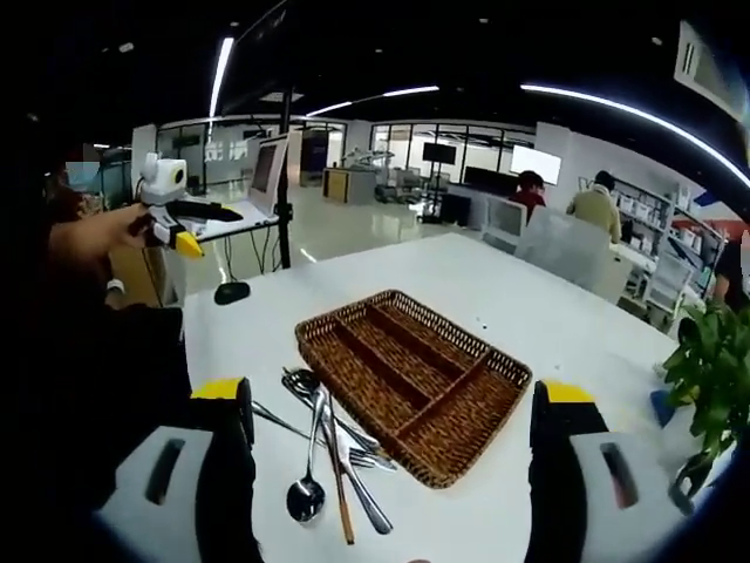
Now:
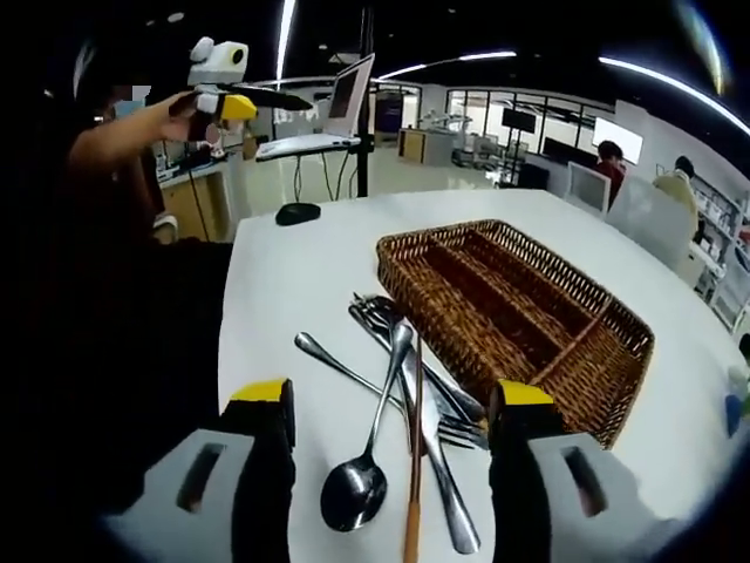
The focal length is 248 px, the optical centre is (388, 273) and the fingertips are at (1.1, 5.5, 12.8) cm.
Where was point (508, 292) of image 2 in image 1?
[399, 354]
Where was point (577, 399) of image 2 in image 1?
[456, 430]
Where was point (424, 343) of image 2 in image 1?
[335, 400]
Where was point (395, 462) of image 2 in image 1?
[326, 478]
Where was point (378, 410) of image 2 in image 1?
[310, 448]
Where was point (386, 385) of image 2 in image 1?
[312, 431]
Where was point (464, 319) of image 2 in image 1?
[363, 381]
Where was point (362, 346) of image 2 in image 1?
[294, 407]
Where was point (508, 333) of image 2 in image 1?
[396, 388]
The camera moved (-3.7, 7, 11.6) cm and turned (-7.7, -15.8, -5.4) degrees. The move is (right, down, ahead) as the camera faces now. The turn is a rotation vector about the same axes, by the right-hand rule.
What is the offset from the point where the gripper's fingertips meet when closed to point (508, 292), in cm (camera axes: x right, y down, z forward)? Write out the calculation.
Match in image 1: (399, 354)
Lens distortion: too large to triangulate
Depth ≈ 32.1 cm
Right of the camera ≈ 17.0 cm
Down from the camera ≈ 2.7 cm
From the fingertips = (right, down, depth) - fingertips = (17.0, 2.7, 32.1) - (1.1, 5.5, 12.8) = (15.9, -2.8, 19.3) cm
Between the fingers? no
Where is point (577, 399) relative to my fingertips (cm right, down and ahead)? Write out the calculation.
Match in image 1: (456, 430)
Lens distortion: too large to triangulate
Depth ≈ 17.7 cm
Right of the camera ≈ 19.8 cm
Down from the camera ≈ 13.2 cm
From the fingertips = (right, down, depth) - fingertips = (19.8, 13.2, 17.7) - (1.1, 5.5, 12.8) = (18.7, 7.7, 4.9) cm
Between the fingers? no
